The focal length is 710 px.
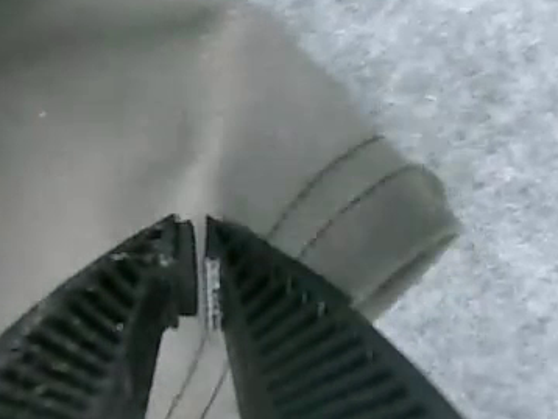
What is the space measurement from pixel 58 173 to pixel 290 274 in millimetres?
62

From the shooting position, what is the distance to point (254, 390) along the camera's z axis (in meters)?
0.097

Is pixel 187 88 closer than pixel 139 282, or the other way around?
pixel 139 282

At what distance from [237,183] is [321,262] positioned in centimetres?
2.3

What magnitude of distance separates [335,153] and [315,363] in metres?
0.052

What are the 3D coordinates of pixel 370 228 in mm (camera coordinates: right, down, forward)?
(18, 4, 141)

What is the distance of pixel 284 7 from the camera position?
14.1 centimetres

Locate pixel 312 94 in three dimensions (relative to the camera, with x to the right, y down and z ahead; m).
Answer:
(0.007, -0.023, 0.141)

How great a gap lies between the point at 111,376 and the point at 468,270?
10.3 cm

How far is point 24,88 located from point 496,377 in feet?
0.443

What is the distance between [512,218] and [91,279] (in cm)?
10.0

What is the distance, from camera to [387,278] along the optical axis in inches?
5.69

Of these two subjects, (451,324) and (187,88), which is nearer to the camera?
(187,88)

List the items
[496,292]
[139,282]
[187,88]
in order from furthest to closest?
[496,292] → [187,88] → [139,282]

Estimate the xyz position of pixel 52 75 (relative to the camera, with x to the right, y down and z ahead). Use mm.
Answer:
(-46, -27, 139)

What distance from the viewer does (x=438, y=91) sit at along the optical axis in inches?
5.92

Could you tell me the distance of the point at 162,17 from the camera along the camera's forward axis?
0.134 metres

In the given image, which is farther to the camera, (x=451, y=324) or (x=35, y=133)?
(x=451, y=324)

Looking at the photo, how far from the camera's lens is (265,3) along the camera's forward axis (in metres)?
0.140

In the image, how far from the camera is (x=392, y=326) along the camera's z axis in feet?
0.596

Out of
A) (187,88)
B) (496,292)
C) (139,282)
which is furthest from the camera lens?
(496,292)

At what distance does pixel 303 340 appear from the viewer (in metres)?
0.103

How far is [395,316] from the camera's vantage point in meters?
0.180
